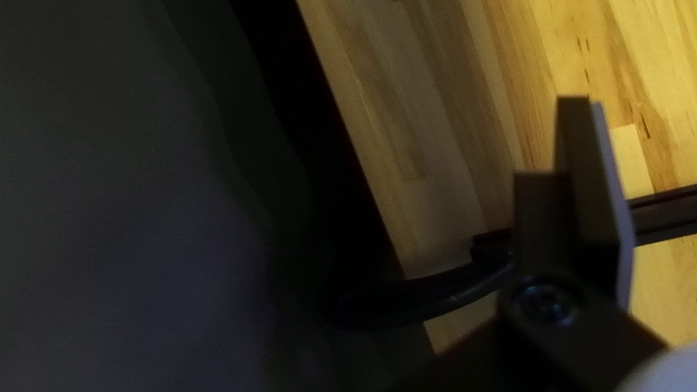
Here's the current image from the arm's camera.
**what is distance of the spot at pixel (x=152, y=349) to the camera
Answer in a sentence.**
The distance between the lens and the spot at pixel (x=152, y=349) is 49.3 centimetres.

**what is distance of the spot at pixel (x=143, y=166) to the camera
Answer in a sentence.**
The distance between the lens and the spot at pixel (x=143, y=166) is 52.0 centimetres.

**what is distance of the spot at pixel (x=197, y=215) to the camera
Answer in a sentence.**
The distance between the lens and the spot at pixel (x=197, y=215) is 55.8 centimetres.

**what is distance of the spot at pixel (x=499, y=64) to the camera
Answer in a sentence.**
The distance between the lens and the spot at pixel (x=499, y=64) is 47.0 centimetres.

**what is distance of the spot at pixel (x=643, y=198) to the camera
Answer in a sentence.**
The distance between the lens and the spot at pixel (x=643, y=198) is 48.2 centimetres.

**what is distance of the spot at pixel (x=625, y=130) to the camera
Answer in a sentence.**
The distance between the lens and the spot at pixel (x=625, y=130) is 46.8 centimetres.

